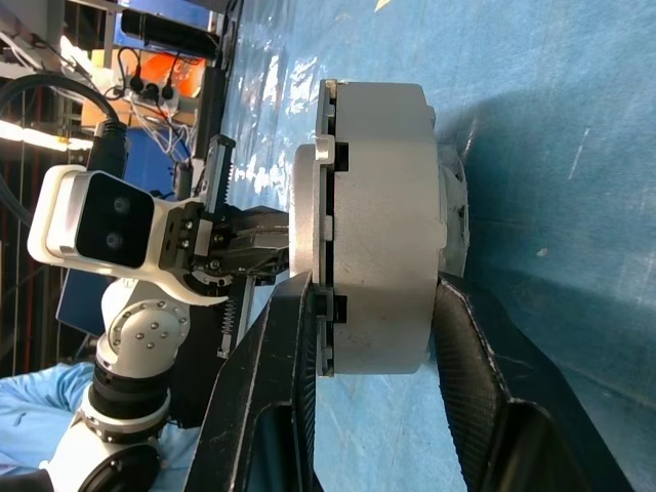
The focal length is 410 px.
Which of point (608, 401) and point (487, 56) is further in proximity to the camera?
point (487, 56)

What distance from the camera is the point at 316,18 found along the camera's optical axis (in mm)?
310

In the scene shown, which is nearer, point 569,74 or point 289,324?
point 289,324

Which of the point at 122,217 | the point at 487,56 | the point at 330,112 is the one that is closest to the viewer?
the point at 330,112

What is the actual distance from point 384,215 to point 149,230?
157mm

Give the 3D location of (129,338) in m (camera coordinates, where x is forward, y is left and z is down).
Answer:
(0.273, 0.132, 0.062)

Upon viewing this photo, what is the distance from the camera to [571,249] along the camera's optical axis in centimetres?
10.2

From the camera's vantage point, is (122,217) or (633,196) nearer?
(633,196)

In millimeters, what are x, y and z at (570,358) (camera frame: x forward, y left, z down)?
(99, -60, 27)

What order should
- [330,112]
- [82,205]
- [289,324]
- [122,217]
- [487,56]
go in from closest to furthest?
1. [289,324]
2. [330,112]
3. [487,56]
4. [82,205]
5. [122,217]

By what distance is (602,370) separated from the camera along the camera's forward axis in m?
0.092

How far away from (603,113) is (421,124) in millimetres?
45

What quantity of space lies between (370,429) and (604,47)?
0.526ft

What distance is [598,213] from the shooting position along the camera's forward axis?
3.82 inches

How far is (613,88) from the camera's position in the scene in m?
0.097

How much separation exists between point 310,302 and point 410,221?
0.028 m

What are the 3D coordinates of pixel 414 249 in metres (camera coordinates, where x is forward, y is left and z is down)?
(0.089, -0.020, 0.000)

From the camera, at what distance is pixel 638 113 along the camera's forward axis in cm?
9.2

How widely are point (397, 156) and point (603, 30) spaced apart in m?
0.064

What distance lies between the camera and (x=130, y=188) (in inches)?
7.71

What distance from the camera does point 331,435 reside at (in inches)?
8.46

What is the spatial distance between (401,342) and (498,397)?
0.119 ft

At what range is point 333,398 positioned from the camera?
0.217m
